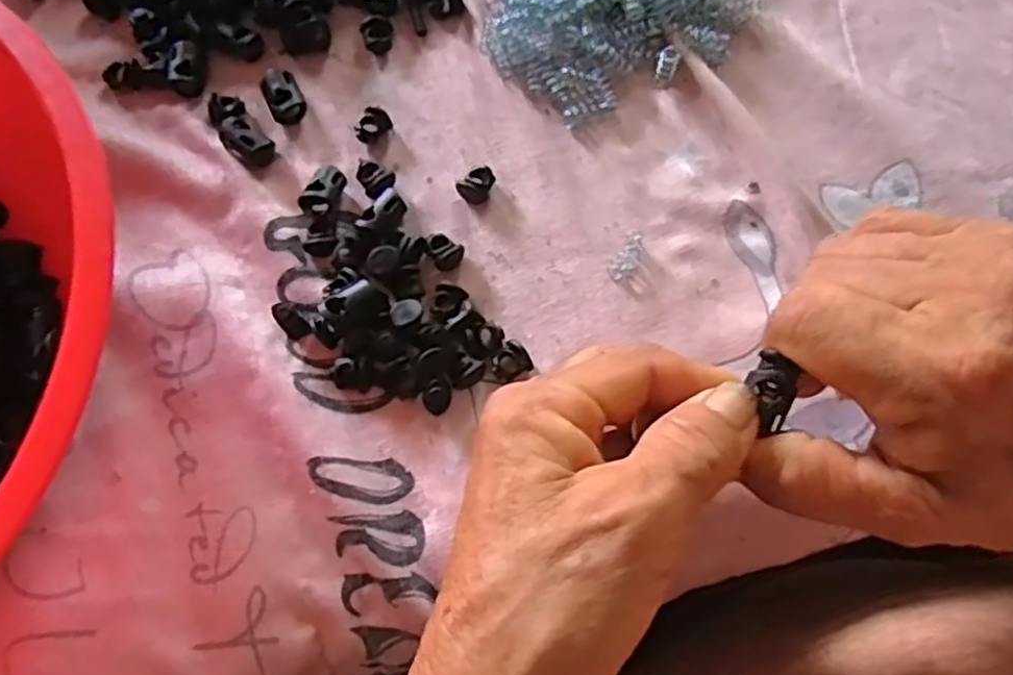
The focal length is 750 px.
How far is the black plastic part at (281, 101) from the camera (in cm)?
29.8
